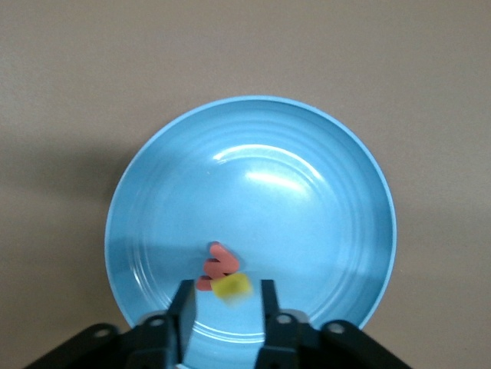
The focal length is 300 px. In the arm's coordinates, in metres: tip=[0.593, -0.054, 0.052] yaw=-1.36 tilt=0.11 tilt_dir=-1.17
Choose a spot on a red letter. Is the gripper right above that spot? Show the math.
Red letter: pixel (216, 267)
Going straight down, the gripper lands at: (223, 264)
Error right in the picture ≈ -0.005 m
Error up in the picture ≈ -0.002 m
Picture right, in the arm's axes = (cos(yaw), sin(yaw)) = (cos(-1.36), sin(-1.36)) = (0.209, -0.978)
Picture up, in the arm's axes = (-sin(yaw), cos(yaw)) = (0.978, 0.209)
Move = error right × picture right + error up × picture up = -0.005 × (0.209, -0.978) + (-0.002) × (0.978, 0.209) = (-0.003, 0.004) m
New position = tip + move = (0.593, -0.054) + (-0.003, 0.004) = (0.590, -0.050) m
Distance to move = √((-0.003)² + 0.004²) = 0.005 m
Lined up (within 0.02 m)? 0.005 < 0.02, so yes
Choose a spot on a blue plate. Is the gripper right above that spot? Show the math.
Blue plate: pixel (307, 193)
Going straight down, the gripper lands at: (223, 264)
Error right in the picture ≈ 0.063 m
Error up in the picture ≈ 0.049 m
Picture right, in the arm's axes = (cos(yaw), sin(yaw)) = (cos(-1.36), sin(-1.36)) = (0.209, -0.978)
Picture up, in the arm's axes = (-sin(yaw), cos(yaw)) = (0.978, 0.209)
Move = error right × picture right + error up × picture up = 0.063 × (0.209, -0.978) + 0.049 × (0.978, 0.209) = (0.061, -0.051) m
New position = tip + move = (0.593, -0.054) + (0.061, -0.051) = (0.654, -0.105) m
Distance to move = √(0.061² + (-0.051)²) = 0.080 m
Lined up (within 0.02 m)? 0.080 ≥ 0.02, so no
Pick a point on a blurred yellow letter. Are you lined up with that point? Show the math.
Blurred yellow letter: pixel (232, 287)
Going straight down, the gripper lands at: (223, 264)
Error right in the picture ≈ 0.006 m
Error up in the picture ≈ -0.017 m
Picture right, in the arm's axes = (cos(yaw), sin(yaw)) = (cos(-1.36), sin(-1.36)) = (0.209, -0.978)
Picture up, in the arm's axes = (-sin(yaw), cos(yaw)) = (0.978, 0.209)
Move = error right × picture right + error up × picture up = 0.006 × (0.209, -0.978) + (-0.017) × (0.978, 0.209) = (-0.015, -0.009) m
New position = tip + move = (0.593, -0.054) + (-0.015, -0.009) = (0.578, -0.063) m
Distance to move = √((-0.015)² + (-0.009)²) = 0.017 m
Lined up (within 0.02 m)? 0.017 < 0.02, so yes
